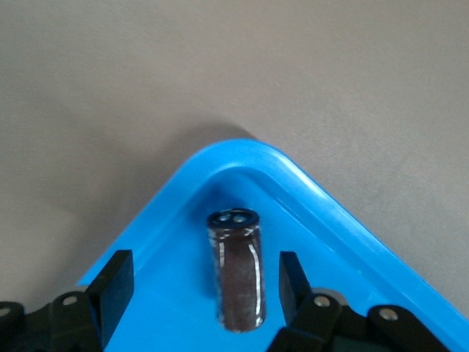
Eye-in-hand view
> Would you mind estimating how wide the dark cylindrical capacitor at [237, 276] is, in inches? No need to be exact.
about 1 inch
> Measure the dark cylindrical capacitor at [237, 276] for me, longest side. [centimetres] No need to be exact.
about 6 centimetres
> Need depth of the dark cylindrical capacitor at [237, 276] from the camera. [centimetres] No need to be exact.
about 17 centimetres
